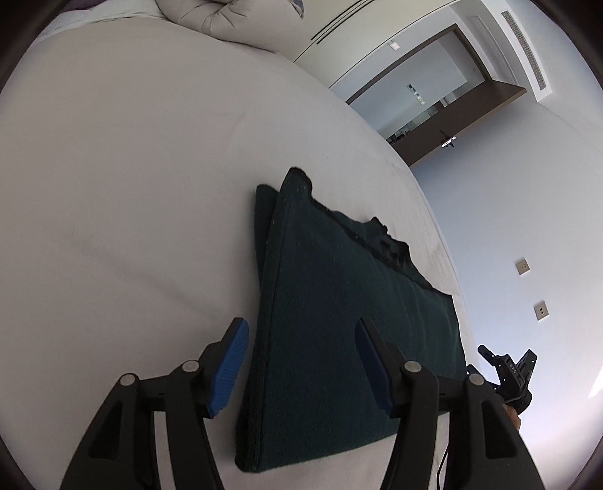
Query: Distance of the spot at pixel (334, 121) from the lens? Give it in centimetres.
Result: About 59.6 centimetres.
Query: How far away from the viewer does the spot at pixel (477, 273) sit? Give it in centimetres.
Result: About 130.6 centimetres.
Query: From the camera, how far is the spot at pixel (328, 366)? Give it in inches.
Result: About 6.5 inches.
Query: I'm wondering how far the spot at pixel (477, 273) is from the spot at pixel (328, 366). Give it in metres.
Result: About 1.683 metres.
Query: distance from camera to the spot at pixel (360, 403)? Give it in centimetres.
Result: About 16.8 centimetres.
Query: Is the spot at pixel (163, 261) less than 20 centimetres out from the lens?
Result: Yes.
